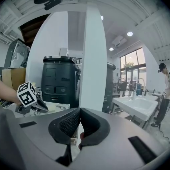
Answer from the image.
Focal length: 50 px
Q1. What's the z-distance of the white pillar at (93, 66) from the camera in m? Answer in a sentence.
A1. From where the picture was taken, the white pillar at (93, 66) is about 0.395 m away.

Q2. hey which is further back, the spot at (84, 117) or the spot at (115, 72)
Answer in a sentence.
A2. From the camera's viewpoint, the farther of the spot at (84, 117) and the spot at (115, 72) is the spot at (115, 72).

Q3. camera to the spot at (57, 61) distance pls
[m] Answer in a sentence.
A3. The spot at (57, 61) is at a depth of 0.621 m.

